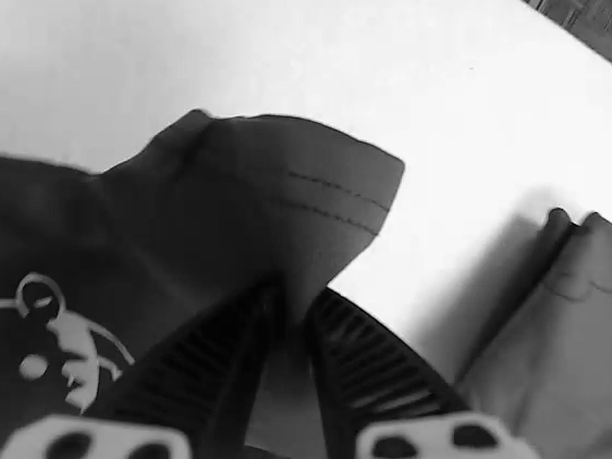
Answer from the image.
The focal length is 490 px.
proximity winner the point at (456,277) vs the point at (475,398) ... the point at (475,398)
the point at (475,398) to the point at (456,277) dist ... 0.08 meters
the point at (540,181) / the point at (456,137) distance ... 0.06 meters
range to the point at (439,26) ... 0.32 meters
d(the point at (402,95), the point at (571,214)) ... 0.13 meters
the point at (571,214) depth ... 0.31 meters
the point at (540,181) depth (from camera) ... 0.31 meters
